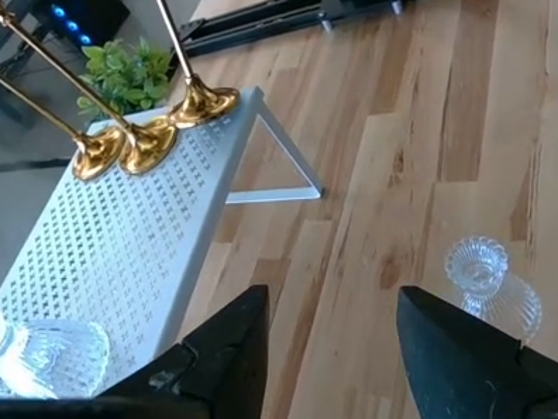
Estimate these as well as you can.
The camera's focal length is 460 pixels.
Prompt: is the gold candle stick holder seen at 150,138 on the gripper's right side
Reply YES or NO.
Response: NO

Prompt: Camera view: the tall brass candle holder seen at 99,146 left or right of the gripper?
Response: Left

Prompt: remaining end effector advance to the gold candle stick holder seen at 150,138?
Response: Approximately 0.331 m

